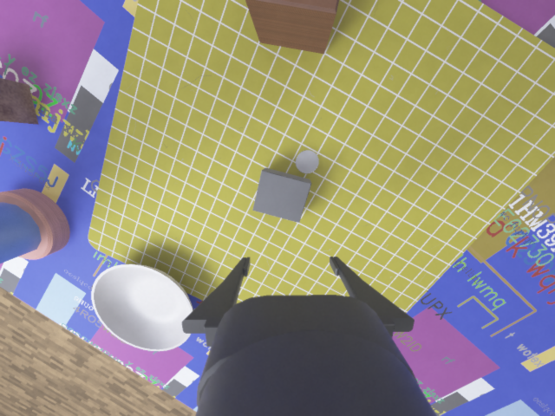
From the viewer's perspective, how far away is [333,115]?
0.193m

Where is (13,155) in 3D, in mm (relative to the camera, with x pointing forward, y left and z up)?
(239, 317, 63)

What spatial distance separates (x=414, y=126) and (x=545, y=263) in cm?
21.7

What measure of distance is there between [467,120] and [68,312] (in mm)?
570

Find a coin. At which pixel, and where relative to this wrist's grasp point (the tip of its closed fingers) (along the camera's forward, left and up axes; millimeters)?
[307, 161], offset (43, -21, 91)

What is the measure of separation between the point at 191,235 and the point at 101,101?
171mm

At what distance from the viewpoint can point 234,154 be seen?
0.697 feet

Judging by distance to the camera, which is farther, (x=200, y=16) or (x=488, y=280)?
(x=488, y=280)

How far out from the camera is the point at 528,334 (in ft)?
0.808

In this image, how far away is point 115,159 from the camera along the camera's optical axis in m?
0.226

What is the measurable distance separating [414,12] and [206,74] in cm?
18.7

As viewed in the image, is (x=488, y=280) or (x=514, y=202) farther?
(x=488, y=280)

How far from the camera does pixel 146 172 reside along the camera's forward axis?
22.7 centimetres

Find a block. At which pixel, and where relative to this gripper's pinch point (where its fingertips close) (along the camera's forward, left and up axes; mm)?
(282, 194), offset (30, 6, 56)

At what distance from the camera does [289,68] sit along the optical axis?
7.29 inches

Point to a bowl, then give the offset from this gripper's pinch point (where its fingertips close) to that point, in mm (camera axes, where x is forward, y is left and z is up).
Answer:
(141, 306), offset (118, 202, -97)

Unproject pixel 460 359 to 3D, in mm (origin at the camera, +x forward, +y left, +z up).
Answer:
(266, -246, -203)

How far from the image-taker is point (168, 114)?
0.207 metres

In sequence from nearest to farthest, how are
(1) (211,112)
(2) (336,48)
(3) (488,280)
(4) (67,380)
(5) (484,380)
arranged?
(2) (336,48) → (1) (211,112) → (3) (488,280) → (5) (484,380) → (4) (67,380)

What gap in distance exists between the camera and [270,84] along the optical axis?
190mm
